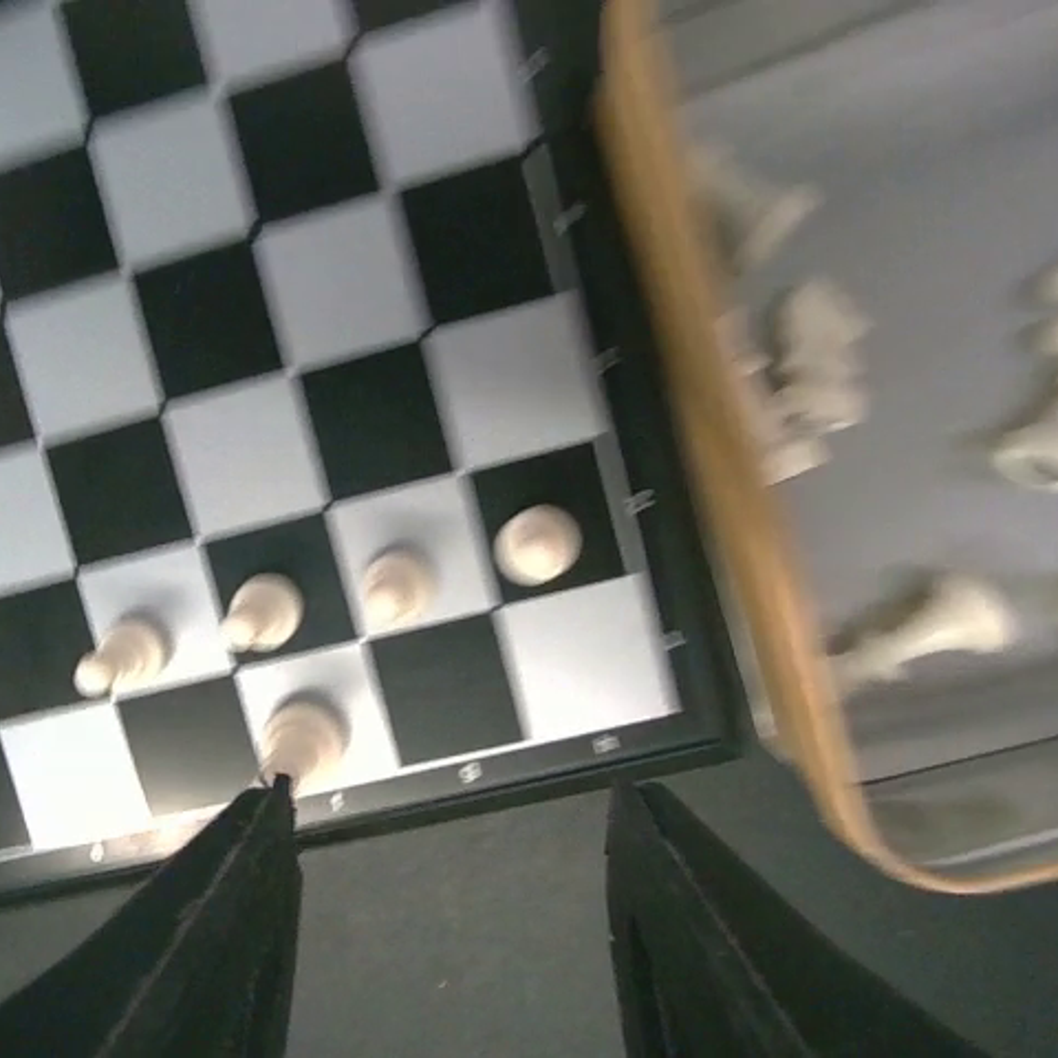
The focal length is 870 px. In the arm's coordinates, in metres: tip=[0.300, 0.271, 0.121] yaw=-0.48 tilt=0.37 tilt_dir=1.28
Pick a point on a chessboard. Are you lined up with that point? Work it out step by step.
Chessboard: at (157, 303)
Going straight down, the gripper lands at: (483, 640)
Gap right in the picture ≈ -0.074 m
Gap up in the picture ≈ 0.077 m
Picture right, in the arm's axes = (cos(yaw), sin(yaw)) = (cos(-0.48), sin(-0.48)) = (0.887, -0.462)
Picture up, in the arm's axes = (-sin(yaw), cos(yaw)) = (0.462, 0.887)
Move = gap right × picture right + gap up × picture up = -0.074 × (0.887, -0.462) + 0.077 × (0.462, 0.887) = (-0.030, 0.102) m
Target = tip + move = (0.300, 0.271) + (-0.030, 0.102) = (0.270, 0.373) m
Length of the move = √((-0.030)² + 0.102²) = 0.106 m
Lined up (within 0.02 m)? 0.106 ≥ 0.02, so no
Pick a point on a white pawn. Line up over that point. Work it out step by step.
White pawn: at (265, 611)
Going straight down, the gripper lands at: (483, 640)
Gap right in the picture ≈ -0.048 m
Gap up in the picture ≈ 0.007 m
Picture right, in the arm's axes = (cos(yaw), sin(yaw)) = (cos(-0.48), sin(-0.48)) = (0.887, -0.462)
Picture up, in the arm's axes = (-sin(yaw), cos(yaw)) = (0.462, 0.887)
Move = gap right × picture right + gap up × picture up = -0.048 × (0.887, -0.462) + 0.007 × (0.462, 0.887) = (-0.039, 0.028) m
Target = tip + move = (0.300, 0.271) + (-0.039, 0.028) = (0.261, 0.299) m
Length of the move = √((-0.039)² + 0.028²) = 0.048 m
Lined up already (within 0.02 m)? 0.048 ≥ 0.02, so no
